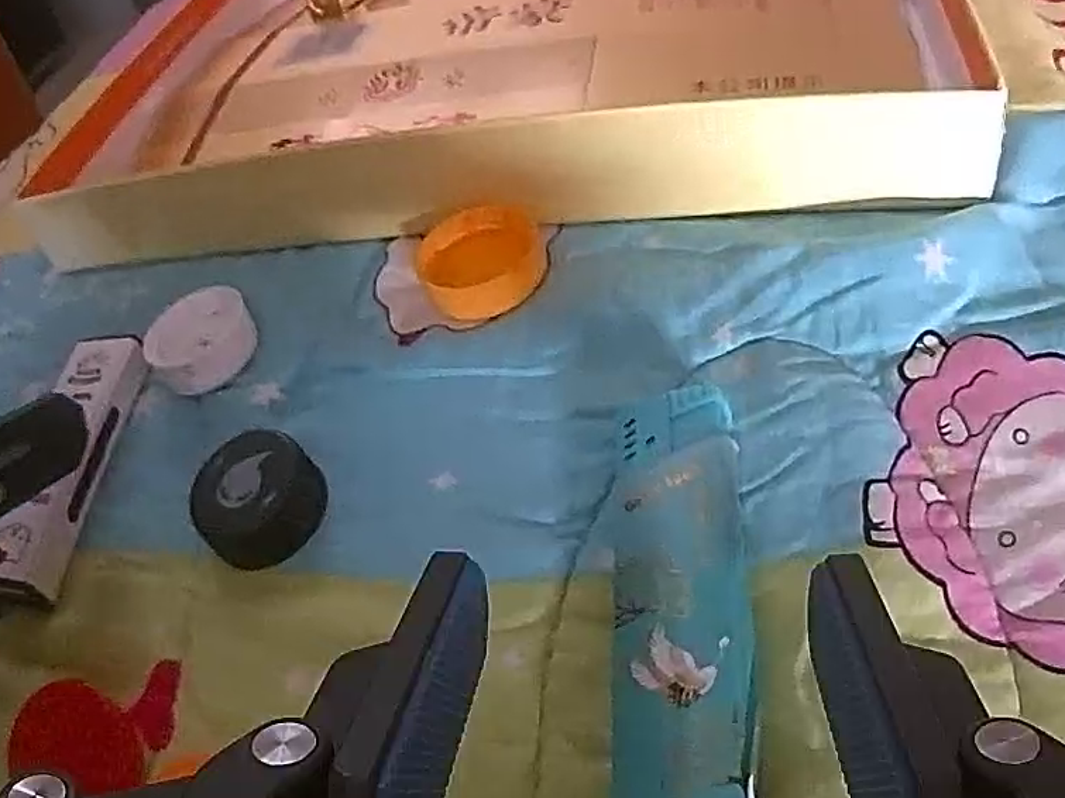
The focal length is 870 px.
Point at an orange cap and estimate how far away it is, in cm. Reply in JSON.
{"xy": [477, 265], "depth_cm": 20.5}
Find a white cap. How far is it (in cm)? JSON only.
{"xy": [203, 341], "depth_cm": 19.9}
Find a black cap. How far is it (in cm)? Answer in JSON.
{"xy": [258, 494], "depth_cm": 16.4}
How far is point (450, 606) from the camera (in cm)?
10.3
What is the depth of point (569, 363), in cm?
19.0
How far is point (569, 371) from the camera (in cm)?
18.9
